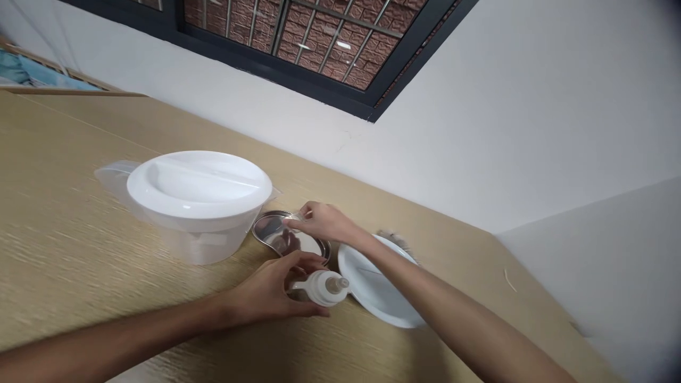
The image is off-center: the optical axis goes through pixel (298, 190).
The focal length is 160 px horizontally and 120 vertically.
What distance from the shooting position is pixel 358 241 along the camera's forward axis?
232 millimetres

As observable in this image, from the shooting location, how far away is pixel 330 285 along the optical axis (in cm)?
20.7

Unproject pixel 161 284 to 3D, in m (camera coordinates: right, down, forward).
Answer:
(-0.202, 0.183, 0.243)

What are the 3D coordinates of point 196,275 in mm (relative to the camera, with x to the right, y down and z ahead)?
(-163, 178, 264)

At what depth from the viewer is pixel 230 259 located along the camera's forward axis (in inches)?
11.77

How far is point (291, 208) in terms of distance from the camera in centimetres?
45.2

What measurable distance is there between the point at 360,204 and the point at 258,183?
475mm

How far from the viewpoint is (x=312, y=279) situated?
0.23 metres

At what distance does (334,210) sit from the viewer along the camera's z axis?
0.29 metres

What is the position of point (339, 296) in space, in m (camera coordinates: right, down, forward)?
(0.052, 0.176, 0.208)

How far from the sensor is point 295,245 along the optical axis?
46.6cm

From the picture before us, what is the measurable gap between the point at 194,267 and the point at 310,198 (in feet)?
1.13

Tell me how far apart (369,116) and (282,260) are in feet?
2.17

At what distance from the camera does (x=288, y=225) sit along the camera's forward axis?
30.2cm

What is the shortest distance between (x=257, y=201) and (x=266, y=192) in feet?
0.06

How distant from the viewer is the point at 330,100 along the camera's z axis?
0.60 metres
